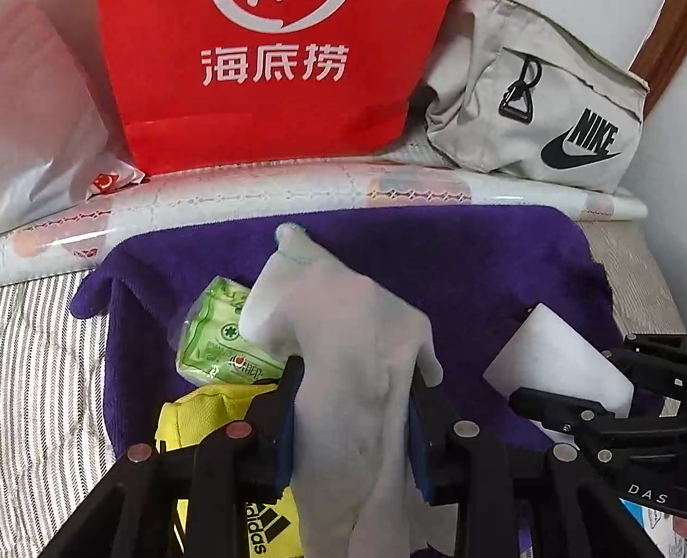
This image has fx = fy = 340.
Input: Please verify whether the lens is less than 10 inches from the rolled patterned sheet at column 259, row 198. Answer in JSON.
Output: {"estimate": true}
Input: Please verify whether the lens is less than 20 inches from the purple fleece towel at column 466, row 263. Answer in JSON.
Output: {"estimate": true}
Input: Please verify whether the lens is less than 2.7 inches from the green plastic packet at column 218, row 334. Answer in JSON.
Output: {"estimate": false}
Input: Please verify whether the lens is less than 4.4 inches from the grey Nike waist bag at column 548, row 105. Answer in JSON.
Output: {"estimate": false}
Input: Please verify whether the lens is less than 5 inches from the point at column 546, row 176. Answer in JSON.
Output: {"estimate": false}
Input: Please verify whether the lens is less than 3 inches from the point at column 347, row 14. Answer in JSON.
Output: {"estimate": false}
